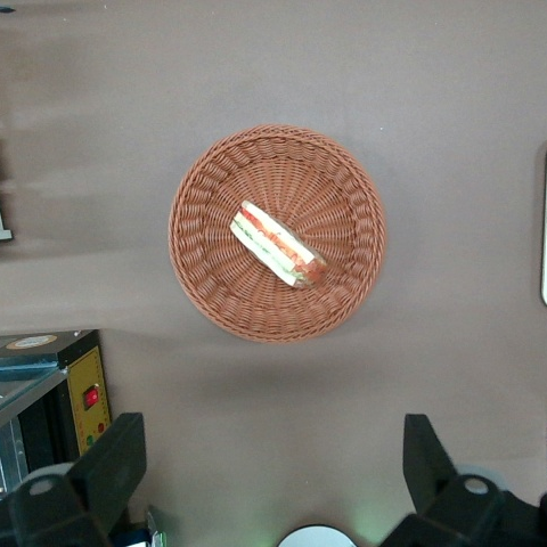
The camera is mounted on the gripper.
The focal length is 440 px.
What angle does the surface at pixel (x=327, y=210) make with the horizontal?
approximately 1 degree

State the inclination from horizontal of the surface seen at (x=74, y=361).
approximately 89 degrees

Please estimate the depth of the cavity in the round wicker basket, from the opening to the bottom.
approximately 4 cm

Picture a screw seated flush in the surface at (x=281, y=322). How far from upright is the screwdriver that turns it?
approximately 52 degrees

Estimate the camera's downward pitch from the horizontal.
approximately 81 degrees

